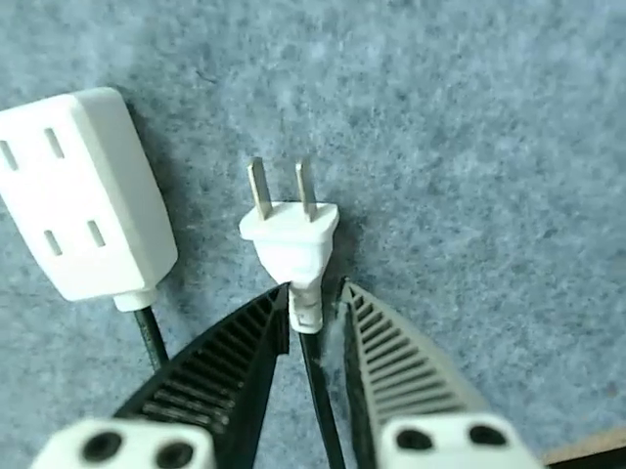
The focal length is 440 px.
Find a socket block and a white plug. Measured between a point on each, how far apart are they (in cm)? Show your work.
Socket block: at (82, 195), depth ≈ 9.9 cm
White plug: at (290, 229), depth ≈ 10.9 cm
Offset across the image ≈ 4.6 cm
Depth offset = 10.9 - 9.9 = 1.0 cm
Distance = sqrt(offset across the image^2 + depth offset^2) = sqrt(4.6^2 + 1.0^2) = 4.7 cm
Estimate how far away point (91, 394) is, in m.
0.148
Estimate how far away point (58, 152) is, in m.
0.096
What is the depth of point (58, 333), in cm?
14.0
